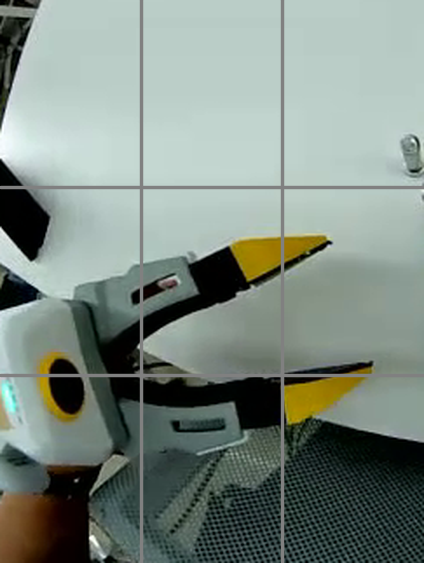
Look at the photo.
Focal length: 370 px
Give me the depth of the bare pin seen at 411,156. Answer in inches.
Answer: Approx. 6.6 inches.
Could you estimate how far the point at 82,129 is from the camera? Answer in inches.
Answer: Approx. 15.8 inches.
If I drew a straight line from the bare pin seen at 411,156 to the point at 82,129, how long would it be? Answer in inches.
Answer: Approx. 14.6 inches.
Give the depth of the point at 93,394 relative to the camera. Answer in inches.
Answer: Approx. 6.1 inches.
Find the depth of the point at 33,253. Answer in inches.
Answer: Approx. 18.2 inches.
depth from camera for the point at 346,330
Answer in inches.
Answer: Approx. 9.9 inches.
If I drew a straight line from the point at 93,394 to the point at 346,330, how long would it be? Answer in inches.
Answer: Approx. 7.0 inches.
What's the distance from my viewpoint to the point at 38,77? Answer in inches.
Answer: Approx. 18.6 inches.
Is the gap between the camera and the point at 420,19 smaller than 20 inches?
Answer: Yes.
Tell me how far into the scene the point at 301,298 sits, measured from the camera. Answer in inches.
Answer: Approx. 10.6 inches.
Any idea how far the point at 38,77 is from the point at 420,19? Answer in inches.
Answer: Approx. 21.0 inches.
